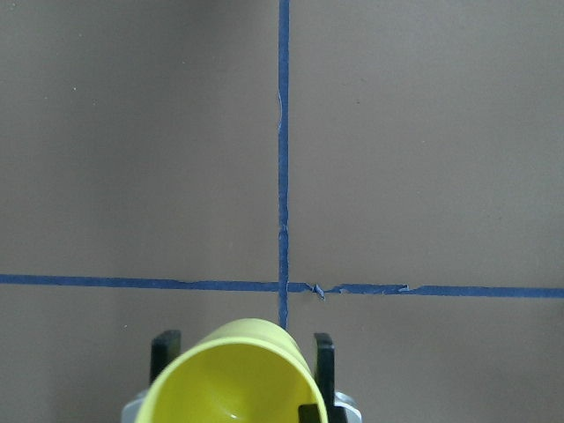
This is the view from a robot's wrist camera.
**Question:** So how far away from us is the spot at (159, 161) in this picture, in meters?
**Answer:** 0.417 m

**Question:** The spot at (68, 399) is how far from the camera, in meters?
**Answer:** 0.437 m

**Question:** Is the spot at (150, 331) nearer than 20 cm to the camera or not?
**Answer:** No

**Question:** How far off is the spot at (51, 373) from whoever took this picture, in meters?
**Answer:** 0.437 m

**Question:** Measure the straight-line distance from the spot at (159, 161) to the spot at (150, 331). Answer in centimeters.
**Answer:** 17.8 cm

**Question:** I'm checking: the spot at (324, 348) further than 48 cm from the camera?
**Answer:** No

